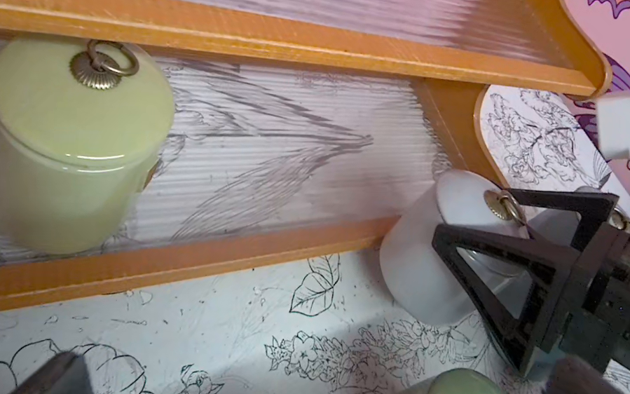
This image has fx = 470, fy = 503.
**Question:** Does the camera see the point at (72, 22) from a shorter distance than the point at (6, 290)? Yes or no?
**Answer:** Yes

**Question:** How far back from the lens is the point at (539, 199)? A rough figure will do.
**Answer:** 323 millimetres

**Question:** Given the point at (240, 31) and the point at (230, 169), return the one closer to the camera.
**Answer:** The point at (240, 31)

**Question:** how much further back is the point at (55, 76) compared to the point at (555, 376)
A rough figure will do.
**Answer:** 97 millimetres

